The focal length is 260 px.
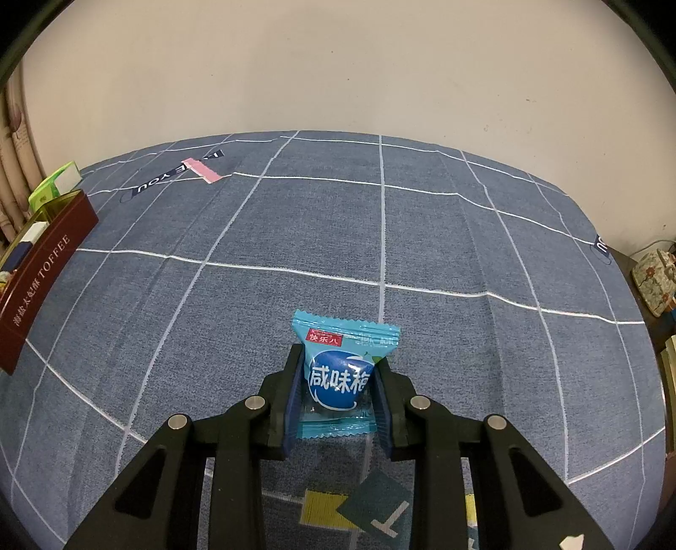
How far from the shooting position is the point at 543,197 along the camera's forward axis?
0.268 metres

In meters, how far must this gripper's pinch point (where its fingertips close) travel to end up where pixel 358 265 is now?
0.068

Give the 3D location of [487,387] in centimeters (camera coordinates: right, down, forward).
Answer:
(8.2, 5.4, 11.7)

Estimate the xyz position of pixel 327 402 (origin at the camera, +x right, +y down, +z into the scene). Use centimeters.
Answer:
(-0.4, 4.4, 9.4)

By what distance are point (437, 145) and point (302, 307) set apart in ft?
1.116

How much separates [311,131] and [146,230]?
0.919ft

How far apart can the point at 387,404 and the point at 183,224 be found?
219mm

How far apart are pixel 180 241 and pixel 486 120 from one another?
0.430 metres

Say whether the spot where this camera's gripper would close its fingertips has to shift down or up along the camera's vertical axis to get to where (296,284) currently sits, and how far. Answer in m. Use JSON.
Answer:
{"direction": "up", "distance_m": 0.038}

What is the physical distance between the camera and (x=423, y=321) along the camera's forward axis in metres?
0.145

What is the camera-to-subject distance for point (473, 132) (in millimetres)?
307

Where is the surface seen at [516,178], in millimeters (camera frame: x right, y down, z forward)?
(267, -162, 294)

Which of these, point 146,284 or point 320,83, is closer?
point 146,284

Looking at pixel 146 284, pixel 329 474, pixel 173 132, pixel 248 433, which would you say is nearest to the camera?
pixel 248 433

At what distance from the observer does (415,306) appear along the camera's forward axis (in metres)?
0.151

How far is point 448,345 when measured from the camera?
0.441ft

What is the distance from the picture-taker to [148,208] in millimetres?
224

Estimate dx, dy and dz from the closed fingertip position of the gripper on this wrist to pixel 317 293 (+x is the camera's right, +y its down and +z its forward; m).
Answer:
(-0.012, -0.033, 0.027)

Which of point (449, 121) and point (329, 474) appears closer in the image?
point (329, 474)

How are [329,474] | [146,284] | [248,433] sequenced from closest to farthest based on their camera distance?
1. [248,433]
2. [329,474]
3. [146,284]

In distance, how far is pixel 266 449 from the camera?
0.062 m

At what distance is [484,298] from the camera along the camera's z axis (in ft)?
0.511

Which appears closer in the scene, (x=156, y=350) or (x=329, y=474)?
(x=329, y=474)

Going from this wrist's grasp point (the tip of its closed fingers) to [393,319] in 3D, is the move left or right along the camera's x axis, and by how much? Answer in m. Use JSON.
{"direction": "right", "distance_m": 0.031}

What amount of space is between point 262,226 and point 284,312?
84 mm

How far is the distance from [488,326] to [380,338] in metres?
0.085

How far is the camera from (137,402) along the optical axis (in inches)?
4.10
